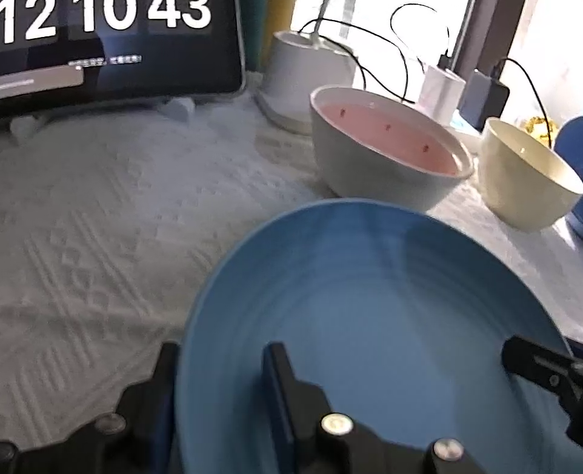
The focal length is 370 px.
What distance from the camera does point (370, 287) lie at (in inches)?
7.18

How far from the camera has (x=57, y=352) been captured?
0.127 m

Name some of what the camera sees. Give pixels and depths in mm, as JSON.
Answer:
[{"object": "desk", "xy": [41, 265], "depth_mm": 154}, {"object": "tablet", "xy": [102, 29], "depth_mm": 244}]

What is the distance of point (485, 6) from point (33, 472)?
0.699 m

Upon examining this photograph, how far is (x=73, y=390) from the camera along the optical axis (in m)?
0.118

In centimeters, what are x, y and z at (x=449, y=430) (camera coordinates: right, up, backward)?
(7.6, -8.4, -14.2)

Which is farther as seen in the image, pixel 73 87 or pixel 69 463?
pixel 73 87

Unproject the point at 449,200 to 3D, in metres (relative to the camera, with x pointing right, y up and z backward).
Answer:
(0.141, 0.033, -0.308)

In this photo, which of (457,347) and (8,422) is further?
(457,347)

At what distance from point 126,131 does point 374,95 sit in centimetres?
20.1

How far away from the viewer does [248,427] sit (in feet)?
0.363

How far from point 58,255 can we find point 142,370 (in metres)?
0.079

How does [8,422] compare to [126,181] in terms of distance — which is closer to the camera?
[8,422]

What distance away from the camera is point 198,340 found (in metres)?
0.108

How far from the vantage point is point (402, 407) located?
14.7 centimetres

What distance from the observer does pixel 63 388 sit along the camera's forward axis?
11.7cm

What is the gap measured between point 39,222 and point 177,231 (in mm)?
81

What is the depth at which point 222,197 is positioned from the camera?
0.750 ft
